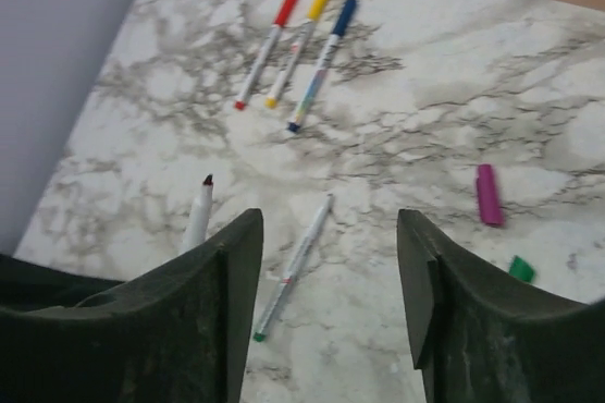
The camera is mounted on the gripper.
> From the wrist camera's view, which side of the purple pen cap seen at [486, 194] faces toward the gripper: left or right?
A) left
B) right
A
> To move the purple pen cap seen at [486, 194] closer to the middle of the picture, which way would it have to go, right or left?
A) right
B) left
B
